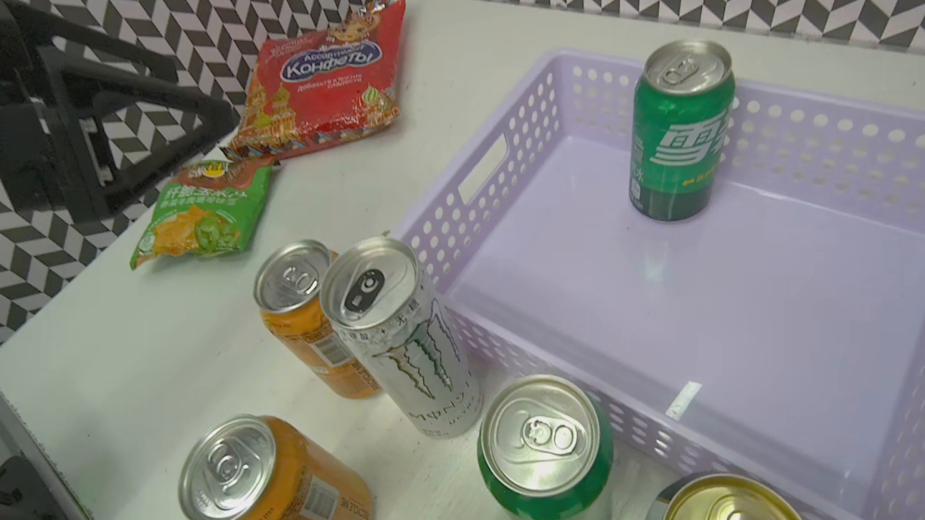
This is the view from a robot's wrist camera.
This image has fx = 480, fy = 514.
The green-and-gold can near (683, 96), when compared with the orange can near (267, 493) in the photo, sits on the right.
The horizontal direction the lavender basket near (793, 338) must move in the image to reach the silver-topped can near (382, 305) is left.
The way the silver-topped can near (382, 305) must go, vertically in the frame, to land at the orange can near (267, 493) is down.
